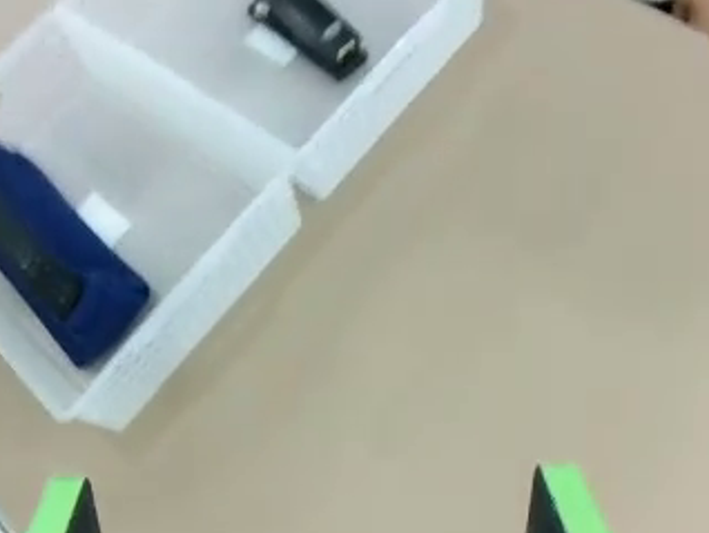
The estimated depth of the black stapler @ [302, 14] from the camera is 23.1 inches.
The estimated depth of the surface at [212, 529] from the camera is 19.0 inches.
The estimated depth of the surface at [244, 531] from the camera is 18.8 inches.
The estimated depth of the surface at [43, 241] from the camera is 19.5 inches.
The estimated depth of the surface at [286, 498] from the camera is 19.0 inches.
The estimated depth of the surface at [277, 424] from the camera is 19.9 inches.
